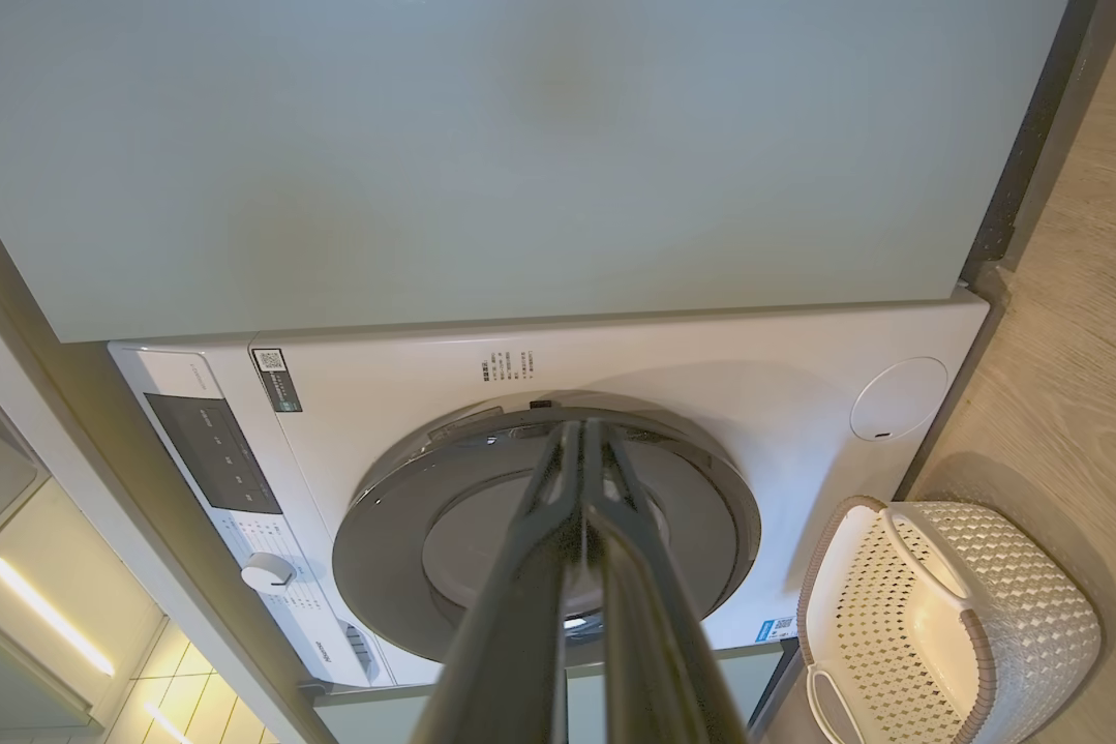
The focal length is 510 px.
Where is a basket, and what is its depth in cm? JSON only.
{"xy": [978, 645], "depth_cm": 37.5}
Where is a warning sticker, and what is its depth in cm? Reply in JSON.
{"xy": [777, 629], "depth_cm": 78.6}
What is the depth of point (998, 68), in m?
0.365
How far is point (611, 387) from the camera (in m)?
0.480
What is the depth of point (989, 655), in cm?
37.0
